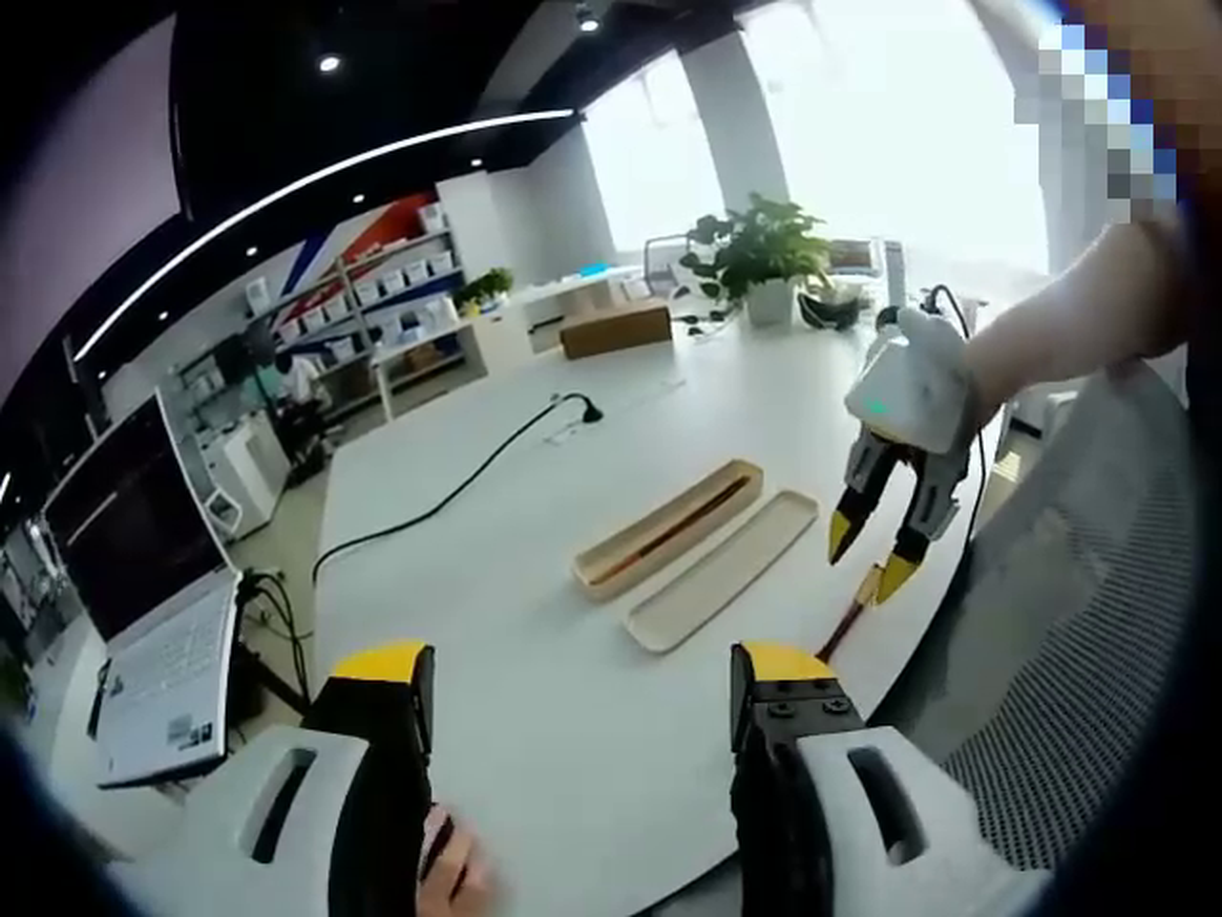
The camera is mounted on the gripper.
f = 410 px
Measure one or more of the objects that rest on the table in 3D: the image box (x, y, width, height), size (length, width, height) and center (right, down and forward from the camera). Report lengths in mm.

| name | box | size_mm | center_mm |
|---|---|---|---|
| open wooden box | [573, 458, 191, 144] | [222, 59, 17] | [70, 82, 407] |

